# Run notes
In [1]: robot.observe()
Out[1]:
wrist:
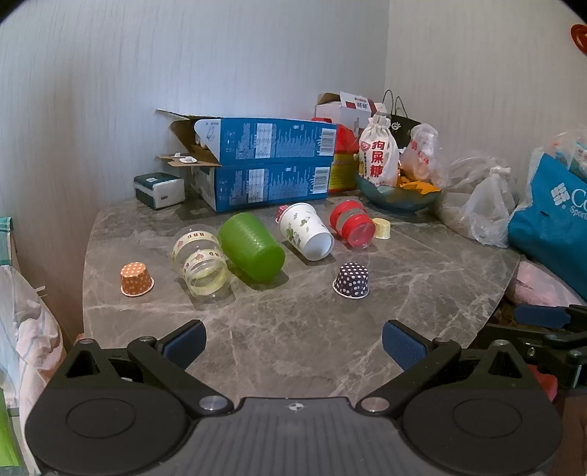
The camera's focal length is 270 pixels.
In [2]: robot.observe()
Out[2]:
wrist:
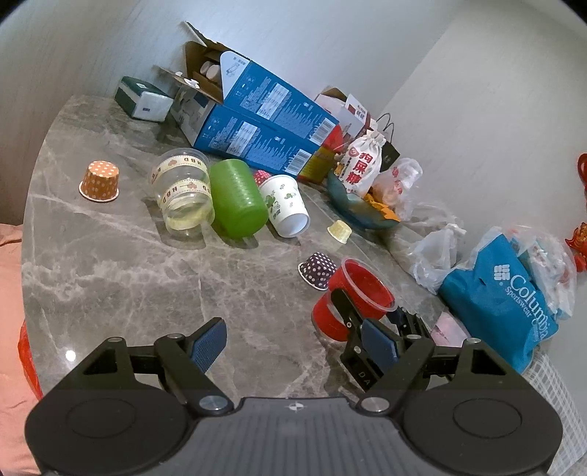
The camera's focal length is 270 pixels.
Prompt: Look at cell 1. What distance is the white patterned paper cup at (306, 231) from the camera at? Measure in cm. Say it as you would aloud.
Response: thirty-nine centimetres

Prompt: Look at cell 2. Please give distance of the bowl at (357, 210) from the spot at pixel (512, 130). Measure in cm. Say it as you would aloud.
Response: seventy-nine centimetres

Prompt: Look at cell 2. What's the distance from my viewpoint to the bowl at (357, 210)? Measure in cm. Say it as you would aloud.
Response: sixty-five centimetres

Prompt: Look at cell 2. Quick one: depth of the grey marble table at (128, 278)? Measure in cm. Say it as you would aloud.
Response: nineteen centimetres

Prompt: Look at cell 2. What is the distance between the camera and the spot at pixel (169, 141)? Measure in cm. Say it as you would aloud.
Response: forty-three centimetres

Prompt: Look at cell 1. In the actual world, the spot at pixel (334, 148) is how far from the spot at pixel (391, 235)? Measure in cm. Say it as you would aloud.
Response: twenty-eight centimetres

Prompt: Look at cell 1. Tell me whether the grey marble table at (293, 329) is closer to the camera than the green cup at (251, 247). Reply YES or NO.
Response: YES

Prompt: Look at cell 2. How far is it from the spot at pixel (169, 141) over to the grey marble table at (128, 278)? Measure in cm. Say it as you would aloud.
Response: thirty-five centimetres

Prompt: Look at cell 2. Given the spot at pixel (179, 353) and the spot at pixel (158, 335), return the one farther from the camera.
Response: the spot at pixel (158, 335)

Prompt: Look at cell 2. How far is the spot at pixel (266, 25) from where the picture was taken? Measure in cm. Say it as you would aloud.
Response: fifty-three centimetres

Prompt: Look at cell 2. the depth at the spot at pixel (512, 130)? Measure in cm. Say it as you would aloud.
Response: seventy-one centimetres

